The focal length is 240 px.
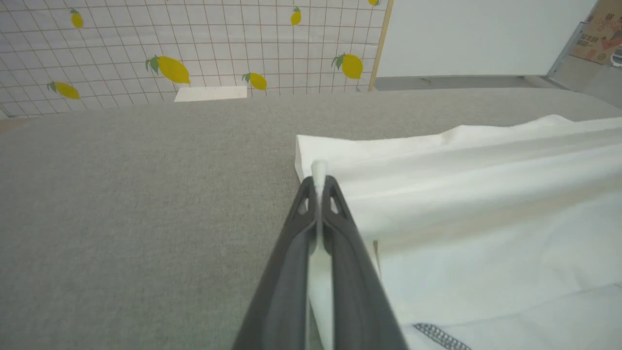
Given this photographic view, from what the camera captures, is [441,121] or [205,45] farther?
[205,45]

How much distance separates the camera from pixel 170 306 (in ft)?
0.478

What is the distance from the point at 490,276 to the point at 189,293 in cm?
21.3

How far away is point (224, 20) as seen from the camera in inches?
26.79

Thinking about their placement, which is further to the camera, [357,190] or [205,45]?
[205,45]

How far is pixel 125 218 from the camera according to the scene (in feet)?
0.619

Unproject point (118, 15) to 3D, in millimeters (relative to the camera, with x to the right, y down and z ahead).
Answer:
(-517, -407, 618)

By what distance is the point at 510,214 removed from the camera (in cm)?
20.8

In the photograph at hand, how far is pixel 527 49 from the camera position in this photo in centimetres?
114.4

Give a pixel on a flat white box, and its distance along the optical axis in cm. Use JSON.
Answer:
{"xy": [211, 93], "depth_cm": 78.3}

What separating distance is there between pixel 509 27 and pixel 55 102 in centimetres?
182.6

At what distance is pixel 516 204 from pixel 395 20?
0.961m

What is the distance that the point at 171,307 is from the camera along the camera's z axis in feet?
0.477

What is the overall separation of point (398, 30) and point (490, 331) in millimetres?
1087

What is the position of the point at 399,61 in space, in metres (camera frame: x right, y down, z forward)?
(0.406, -0.473, 1.065)

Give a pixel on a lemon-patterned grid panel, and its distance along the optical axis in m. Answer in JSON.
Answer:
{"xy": [194, 44], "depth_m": 0.708}

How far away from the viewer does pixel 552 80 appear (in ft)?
4.202

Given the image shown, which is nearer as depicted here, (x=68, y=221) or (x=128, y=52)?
(x=68, y=221)

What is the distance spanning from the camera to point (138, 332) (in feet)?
0.444
